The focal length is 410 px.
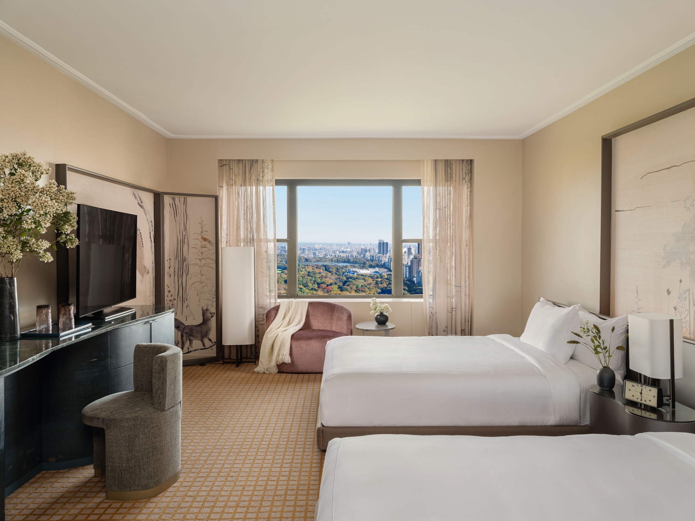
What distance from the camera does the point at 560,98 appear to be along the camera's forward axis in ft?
12.8

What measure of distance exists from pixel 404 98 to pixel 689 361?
118 inches

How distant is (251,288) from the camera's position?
16.7ft

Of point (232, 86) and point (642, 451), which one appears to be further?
point (232, 86)

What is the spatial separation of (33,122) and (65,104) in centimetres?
46

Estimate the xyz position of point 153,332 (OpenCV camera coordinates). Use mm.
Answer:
(-1533, 571, 3256)

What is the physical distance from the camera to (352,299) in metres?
5.63

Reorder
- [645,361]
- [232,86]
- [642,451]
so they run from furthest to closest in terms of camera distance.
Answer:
[232,86] → [645,361] → [642,451]

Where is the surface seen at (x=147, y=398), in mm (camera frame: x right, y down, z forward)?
(-1233, 852, 2545)

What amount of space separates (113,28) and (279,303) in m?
3.44

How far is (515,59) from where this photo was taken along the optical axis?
3078 millimetres

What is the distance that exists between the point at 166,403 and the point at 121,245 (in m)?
1.76

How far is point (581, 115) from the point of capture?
4.02 meters

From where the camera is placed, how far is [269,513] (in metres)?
2.24

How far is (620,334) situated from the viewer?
3.03 meters

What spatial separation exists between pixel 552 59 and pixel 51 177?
3843mm

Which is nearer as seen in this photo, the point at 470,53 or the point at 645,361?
the point at 645,361

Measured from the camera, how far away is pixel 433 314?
545cm

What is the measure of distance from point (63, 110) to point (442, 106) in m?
3.31

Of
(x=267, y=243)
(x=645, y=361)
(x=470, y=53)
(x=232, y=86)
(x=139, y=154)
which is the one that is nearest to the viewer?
(x=645, y=361)

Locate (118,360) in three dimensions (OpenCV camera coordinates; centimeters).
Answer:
(-158, 69, 285)

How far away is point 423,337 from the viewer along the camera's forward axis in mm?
3956

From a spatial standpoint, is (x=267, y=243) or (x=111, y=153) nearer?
(x=111, y=153)
